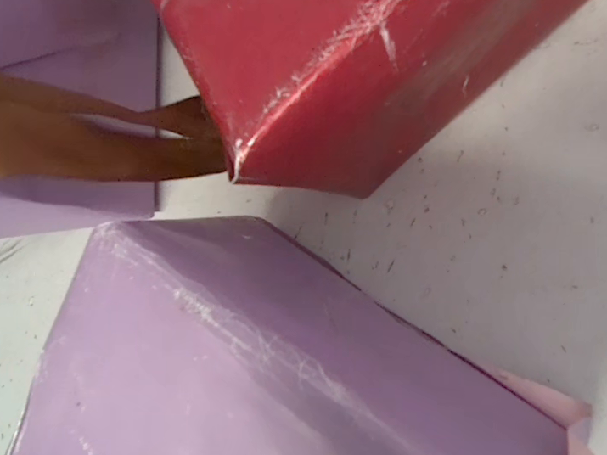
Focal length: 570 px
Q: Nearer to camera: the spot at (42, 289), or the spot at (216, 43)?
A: The spot at (216, 43)
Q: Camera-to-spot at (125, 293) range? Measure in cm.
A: 16 cm
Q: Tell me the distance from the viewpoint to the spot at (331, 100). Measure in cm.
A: 15 cm
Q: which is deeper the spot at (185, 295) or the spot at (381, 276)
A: The spot at (381, 276)
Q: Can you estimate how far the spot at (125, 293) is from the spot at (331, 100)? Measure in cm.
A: 7 cm
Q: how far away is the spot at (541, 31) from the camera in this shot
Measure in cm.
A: 18 cm
